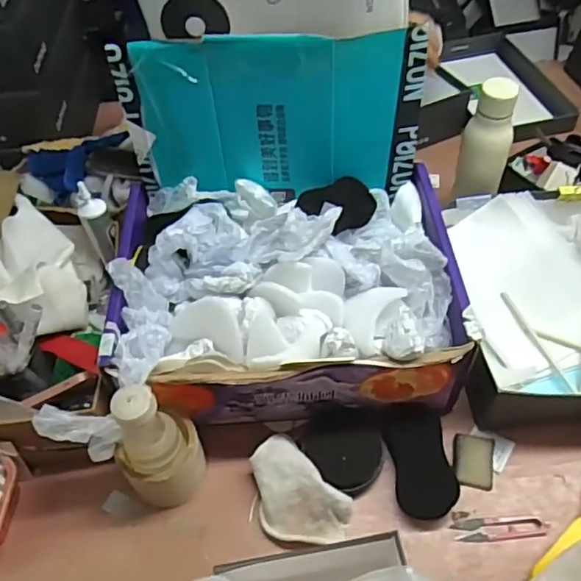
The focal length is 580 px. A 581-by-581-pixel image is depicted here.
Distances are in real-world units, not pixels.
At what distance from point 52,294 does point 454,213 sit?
55.6cm

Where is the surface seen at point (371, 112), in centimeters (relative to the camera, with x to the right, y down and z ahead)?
(9.8, -21.4, 69.8)

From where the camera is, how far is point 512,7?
214.6 centimetres

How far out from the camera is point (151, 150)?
746mm

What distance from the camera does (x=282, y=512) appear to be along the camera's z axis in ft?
2.06

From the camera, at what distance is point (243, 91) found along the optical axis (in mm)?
670

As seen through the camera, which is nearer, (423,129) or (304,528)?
(304,528)

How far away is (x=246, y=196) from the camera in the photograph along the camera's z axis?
0.75 meters

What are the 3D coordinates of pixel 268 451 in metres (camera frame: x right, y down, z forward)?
(-0.025, 0.182, 0.653)

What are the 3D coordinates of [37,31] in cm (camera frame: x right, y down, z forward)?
(-38.9, -39.8, 89.2)

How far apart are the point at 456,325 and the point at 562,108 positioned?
63.7 centimetres

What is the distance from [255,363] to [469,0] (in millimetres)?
2109

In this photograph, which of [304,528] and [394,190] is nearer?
[304,528]

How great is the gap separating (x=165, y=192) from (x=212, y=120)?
131mm

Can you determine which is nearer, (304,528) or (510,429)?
(304,528)

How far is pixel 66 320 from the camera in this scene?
742 millimetres

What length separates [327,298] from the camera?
642mm

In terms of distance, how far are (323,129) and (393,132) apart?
3.56 inches

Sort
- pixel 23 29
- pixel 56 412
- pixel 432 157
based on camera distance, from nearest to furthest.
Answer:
pixel 56 412 → pixel 23 29 → pixel 432 157

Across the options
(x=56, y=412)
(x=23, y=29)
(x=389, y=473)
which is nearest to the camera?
(x=56, y=412)

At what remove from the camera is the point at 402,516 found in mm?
643

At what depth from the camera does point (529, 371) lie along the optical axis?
696 millimetres

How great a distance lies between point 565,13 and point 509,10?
0.20 m
